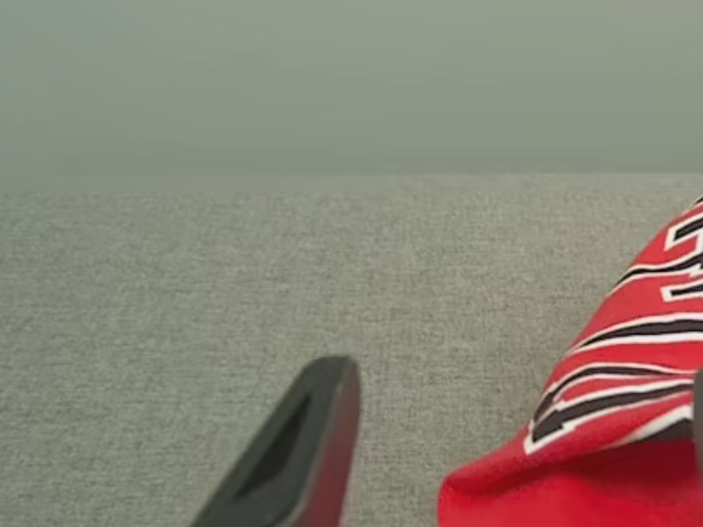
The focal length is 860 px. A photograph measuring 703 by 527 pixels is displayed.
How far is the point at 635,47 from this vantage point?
55.8 cm

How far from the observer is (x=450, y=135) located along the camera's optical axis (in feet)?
1.978

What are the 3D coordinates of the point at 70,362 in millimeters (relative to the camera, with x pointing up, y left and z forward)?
(-31, 85, 277)

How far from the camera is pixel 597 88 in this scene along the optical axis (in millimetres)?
577

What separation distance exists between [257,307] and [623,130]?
39.4 cm

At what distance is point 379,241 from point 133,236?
0.298 ft

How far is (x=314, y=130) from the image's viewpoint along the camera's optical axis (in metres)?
0.606

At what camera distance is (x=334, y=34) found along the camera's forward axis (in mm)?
563

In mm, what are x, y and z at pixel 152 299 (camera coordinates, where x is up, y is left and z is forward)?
(-13, 65, 300)

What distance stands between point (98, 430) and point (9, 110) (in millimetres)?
407

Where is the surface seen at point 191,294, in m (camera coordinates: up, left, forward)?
(-0.011, 0.052, 0.299)

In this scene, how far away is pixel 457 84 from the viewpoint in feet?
1.903

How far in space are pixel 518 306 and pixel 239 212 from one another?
0.396 feet

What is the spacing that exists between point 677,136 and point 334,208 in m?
0.361

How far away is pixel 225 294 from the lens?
11.69 inches

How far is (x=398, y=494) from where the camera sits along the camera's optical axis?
220 millimetres

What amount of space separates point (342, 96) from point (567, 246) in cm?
32.0

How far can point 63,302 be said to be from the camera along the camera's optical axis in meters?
0.303
